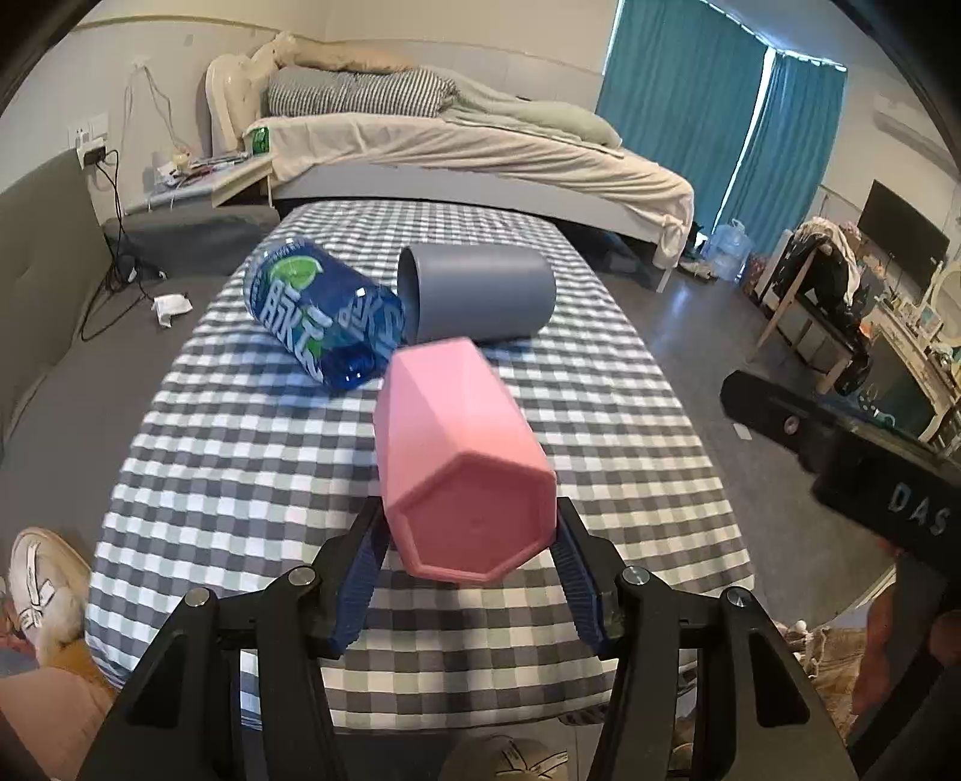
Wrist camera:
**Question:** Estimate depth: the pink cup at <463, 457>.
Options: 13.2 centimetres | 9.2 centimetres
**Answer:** 9.2 centimetres

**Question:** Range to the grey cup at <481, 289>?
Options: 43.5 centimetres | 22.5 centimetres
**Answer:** 22.5 centimetres

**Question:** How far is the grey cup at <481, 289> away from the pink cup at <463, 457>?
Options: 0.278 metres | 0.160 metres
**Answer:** 0.160 metres

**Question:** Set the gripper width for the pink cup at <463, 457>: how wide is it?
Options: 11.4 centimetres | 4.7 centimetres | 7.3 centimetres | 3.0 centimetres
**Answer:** 4.7 centimetres

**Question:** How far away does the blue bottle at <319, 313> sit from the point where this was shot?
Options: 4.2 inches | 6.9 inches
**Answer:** 6.9 inches

